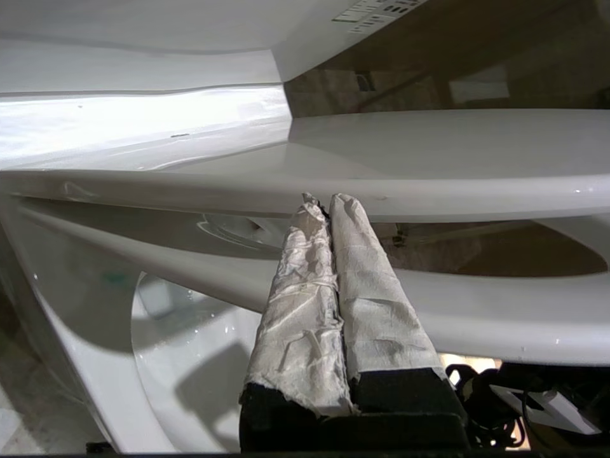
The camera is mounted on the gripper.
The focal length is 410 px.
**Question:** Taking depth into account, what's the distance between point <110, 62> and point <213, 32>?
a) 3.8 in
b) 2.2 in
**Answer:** a

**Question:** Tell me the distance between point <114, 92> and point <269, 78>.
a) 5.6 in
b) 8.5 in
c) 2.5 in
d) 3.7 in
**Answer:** b

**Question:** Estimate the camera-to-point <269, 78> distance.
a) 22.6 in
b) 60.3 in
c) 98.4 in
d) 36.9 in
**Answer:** a

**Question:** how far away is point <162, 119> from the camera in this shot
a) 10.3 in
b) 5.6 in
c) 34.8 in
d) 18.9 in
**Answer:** d

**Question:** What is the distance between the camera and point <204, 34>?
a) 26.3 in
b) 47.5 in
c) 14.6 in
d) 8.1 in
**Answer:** c

